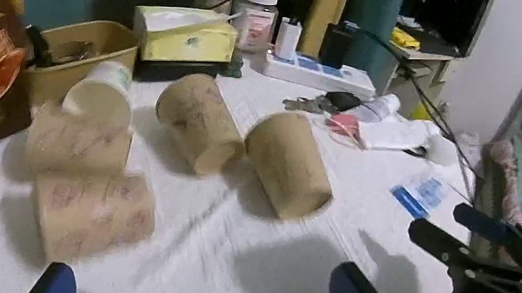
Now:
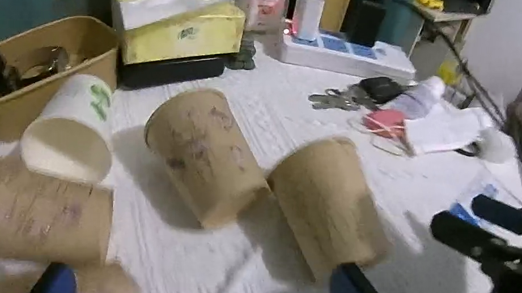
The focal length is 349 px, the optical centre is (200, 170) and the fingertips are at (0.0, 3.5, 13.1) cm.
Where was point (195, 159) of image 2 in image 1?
[194, 119]
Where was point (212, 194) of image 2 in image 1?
[204, 142]
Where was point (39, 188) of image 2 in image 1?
[82, 122]
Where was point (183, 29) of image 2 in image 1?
[189, 38]
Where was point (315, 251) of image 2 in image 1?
[277, 189]
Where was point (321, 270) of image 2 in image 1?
[281, 206]
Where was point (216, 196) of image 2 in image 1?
[206, 143]
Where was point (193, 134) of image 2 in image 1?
[194, 102]
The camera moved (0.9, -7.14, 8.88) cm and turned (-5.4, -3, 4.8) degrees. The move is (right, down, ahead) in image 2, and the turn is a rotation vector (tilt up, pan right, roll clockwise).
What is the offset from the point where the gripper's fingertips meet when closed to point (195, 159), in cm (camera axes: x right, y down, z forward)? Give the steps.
Match in image 1: (194, 119)
Lens distortion: small
Without the rotation = (194, 119) rotated by (5.4, 3, -4.8) degrees = (207, 85)
Parallax in y = 85 - 159 = -74 px
Pixels from centre = 85 - 170 = -85 px
Depth = (focal length * move down - pixels from centre * move ahead) / parallax = (349 * (-7.14) - (-85) * 8.88) / (-74) = (-2491.86 - (-754.8)) / (-74) = -1737.06 / (-74) = 23.5 cm
Right of the camera = (x - centre x) * depth / focal length = (195 - 200) * 23.5 / 349 = -0.3 cm
Down from the camera = (y - centre y) * depth / focal length = (159 - 170) * 23.5 / 349 = -0.7 cm
Offset = (right, down, depth) - fingertips = (-0.3, -0.7, 23.5) - (0.0, 3.5, 13.1) = (-0.3, -4.2, 10.4) cm
Between the fingers? no
